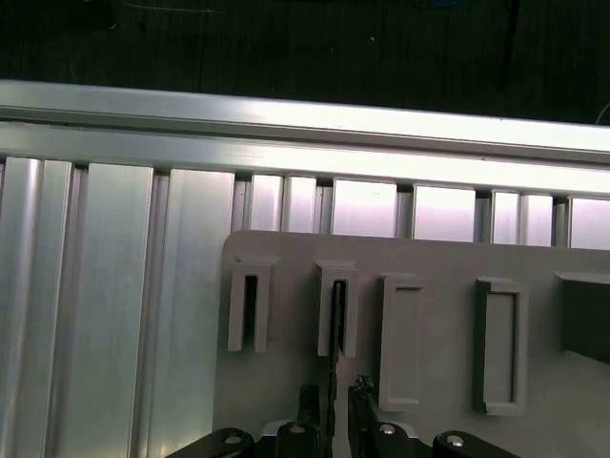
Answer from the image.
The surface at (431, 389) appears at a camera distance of 17.5 cm.
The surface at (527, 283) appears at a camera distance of 17.8 cm.
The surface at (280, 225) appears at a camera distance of 18.3 cm.
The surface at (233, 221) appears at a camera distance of 18.2 cm.
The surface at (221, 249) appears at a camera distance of 17.9 cm.
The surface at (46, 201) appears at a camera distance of 17.8 cm.
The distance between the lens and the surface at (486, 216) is 18.7 cm.
